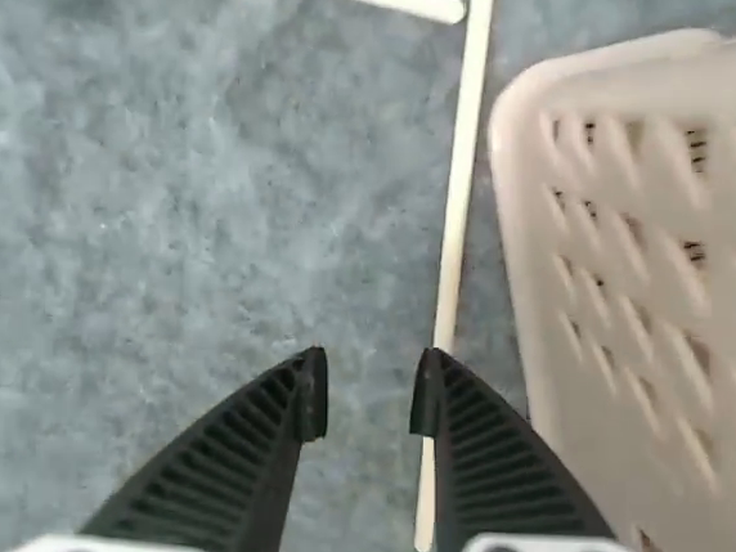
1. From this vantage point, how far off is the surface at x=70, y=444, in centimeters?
Roughly 18 cm.
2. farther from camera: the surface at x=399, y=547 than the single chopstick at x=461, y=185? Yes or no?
Yes
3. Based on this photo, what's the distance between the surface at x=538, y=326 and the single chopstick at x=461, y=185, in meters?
0.05 m
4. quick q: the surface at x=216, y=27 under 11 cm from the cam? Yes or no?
No
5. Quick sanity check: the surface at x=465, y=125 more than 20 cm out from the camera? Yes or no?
No
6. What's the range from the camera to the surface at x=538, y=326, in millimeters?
Roughly 183 mm from the viewpoint.
